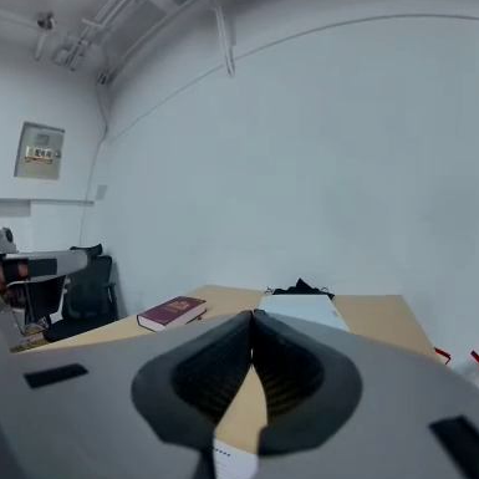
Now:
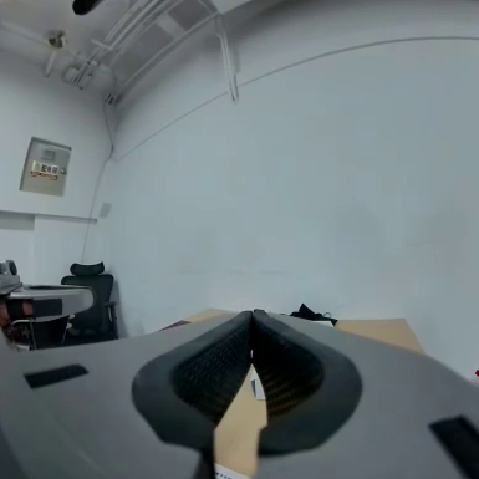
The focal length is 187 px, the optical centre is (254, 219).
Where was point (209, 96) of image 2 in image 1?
[204, 71]
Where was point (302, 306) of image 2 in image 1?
[300, 281]
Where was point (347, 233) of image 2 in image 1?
[345, 208]
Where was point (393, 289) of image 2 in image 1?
[390, 265]
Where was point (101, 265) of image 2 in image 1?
[99, 247]
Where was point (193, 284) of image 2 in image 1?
[190, 261]
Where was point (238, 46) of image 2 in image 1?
[234, 19]
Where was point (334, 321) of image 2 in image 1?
[330, 296]
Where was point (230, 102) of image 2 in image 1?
[226, 76]
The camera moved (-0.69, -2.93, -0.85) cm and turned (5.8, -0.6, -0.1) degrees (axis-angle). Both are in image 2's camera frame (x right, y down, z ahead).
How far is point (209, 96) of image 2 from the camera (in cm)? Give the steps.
Same point in image 1: (204, 71)
Lens distortion: too large to triangulate
Depth ≈ 117.9 cm
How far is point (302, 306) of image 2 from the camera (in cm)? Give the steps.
Same point in image 1: (300, 281)
Lens distortion: too large to triangulate
Depth ≈ 79.3 cm
